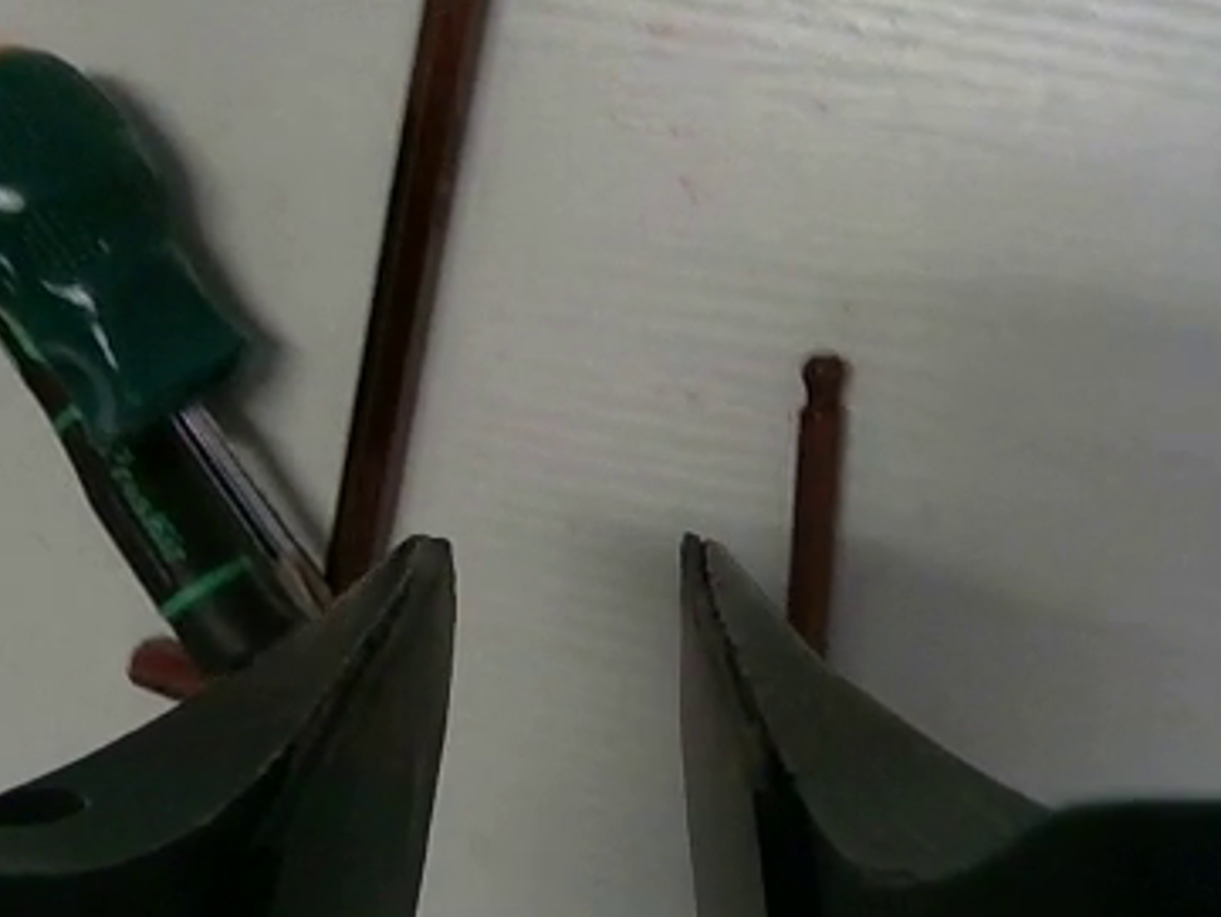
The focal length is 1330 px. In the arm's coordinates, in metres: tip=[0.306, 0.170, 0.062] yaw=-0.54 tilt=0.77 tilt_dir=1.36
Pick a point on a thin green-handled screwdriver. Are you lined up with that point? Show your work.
Thin green-handled screwdriver: at (28, 184)
Going straight down, the gripper lands at: (681, 484)
Offset right in the picture ≈ -0.087 m
Offset up in the picture ≈ 0.044 m
Picture right, in the arm's axes = (cos(yaw), sin(yaw)) = (cos(-0.54), sin(-0.54)) = (0.858, -0.514)
Picture up, in the arm's axes = (-sin(yaw), cos(yaw)) = (0.514, 0.858)
Move = offset right * picture right + offset up * picture up = -0.087 * (0.858, -0.514) + 0.044 * (0.514, 0.858) = (-0.052, 0.082) m
New position = tip + move = (0.306, 0.170) + (-0.052, 0.082) = (0.254, 0.252) m
Length of the move = sqrt((-0.052)^2 + 0.082^2) = 0.097 m
Lined up (within 0.02 m)? 0.097 >= 0.02, so no
